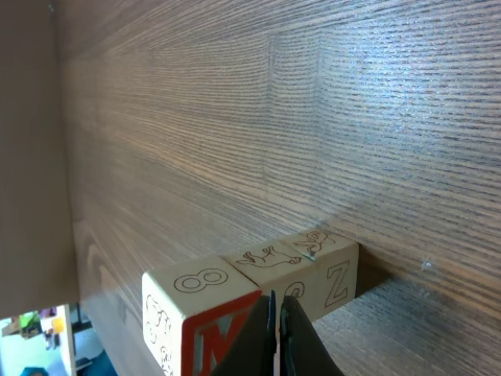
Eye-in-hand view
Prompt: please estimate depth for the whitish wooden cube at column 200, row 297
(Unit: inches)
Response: approximately 4.2 inches

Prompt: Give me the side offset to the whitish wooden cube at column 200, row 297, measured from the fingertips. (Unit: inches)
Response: 0.9 inches left

